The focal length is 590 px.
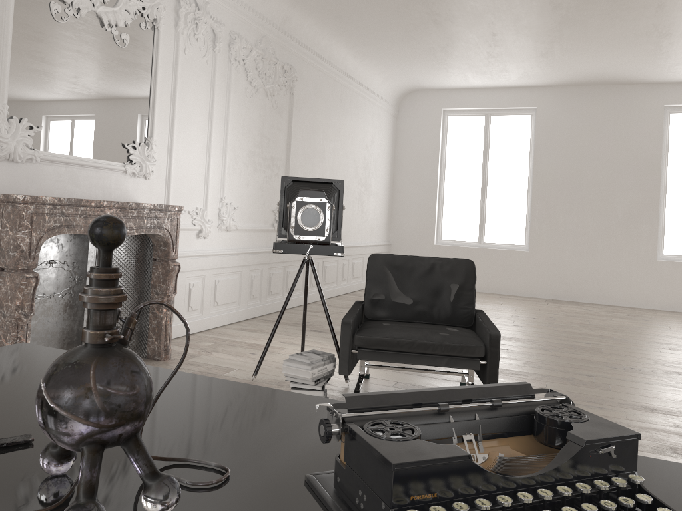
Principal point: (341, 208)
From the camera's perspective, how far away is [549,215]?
34.6 ft

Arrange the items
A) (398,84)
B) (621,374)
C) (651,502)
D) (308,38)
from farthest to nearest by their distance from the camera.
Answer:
(398,84) > (308,38) > (621,374) > (651,502)

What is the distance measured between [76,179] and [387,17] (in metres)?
4.64

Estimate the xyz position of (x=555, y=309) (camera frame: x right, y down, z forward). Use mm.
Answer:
(3320, 1567, 9099)

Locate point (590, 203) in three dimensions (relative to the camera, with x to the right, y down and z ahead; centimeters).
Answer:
(437, -8, 1031)

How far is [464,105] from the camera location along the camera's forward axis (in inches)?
441

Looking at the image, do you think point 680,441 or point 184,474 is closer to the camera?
point 184,474

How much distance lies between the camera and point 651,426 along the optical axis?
3750 millimetres

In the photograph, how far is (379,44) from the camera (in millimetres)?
8681

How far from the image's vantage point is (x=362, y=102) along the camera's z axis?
388 inches

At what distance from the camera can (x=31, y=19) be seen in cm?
395

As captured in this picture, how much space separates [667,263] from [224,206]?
7683 mm

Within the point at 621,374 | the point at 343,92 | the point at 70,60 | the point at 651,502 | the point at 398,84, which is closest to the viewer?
the point at 651,502

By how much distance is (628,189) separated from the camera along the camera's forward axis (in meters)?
10.1

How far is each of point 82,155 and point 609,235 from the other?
28.8 ft

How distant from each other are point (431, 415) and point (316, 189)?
12.8 ft

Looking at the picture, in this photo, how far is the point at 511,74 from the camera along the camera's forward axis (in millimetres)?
9934

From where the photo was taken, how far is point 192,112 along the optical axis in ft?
18.4

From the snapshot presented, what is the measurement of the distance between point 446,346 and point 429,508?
10.1ft

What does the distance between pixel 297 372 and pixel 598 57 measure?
7367 millimetres

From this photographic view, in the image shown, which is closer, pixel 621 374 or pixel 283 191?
pixel 283 191

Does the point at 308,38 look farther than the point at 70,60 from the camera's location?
Yes

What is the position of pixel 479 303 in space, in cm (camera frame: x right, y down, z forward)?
(219, 151, 929)
